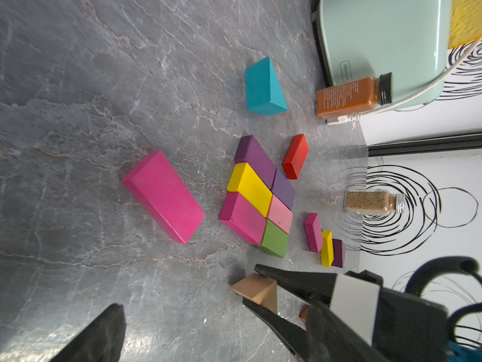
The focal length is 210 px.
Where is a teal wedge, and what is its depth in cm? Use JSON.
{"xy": [264, 88], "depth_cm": 21.5}
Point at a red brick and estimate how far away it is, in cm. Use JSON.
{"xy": [295, 156], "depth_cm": 29.5}
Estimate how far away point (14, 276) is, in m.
0.10
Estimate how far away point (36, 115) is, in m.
0.11
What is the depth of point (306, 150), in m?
0.32
